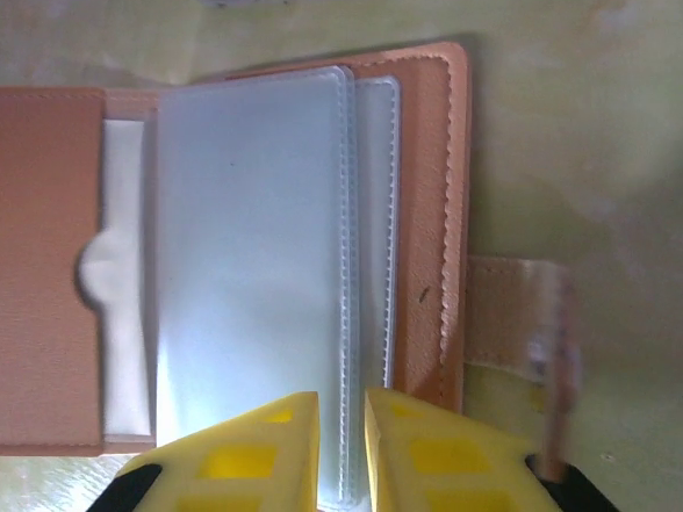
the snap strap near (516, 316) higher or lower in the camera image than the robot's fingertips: higher
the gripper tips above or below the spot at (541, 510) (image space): above
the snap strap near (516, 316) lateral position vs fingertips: right 3.3 centimeters
